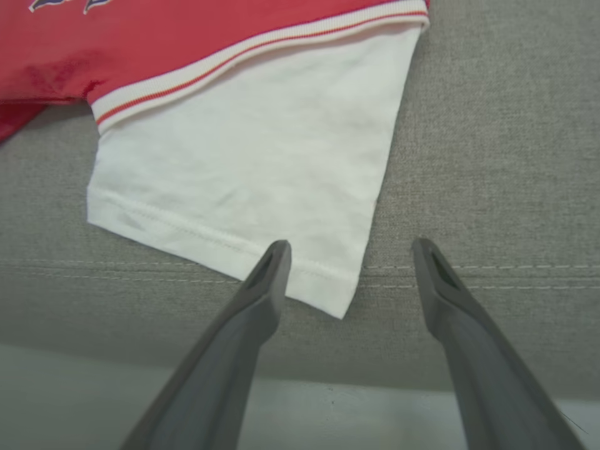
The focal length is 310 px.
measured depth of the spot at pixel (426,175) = 117 mm.
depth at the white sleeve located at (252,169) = 138 mm.
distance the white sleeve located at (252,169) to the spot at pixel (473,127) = 93 mm.
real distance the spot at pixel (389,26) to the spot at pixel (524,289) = 120 mm.
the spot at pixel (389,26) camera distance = 128 mm.
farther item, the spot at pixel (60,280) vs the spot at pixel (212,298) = The spot at pixel (60,280).
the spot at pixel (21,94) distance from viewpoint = 167 mm.
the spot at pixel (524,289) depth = 104 mm.
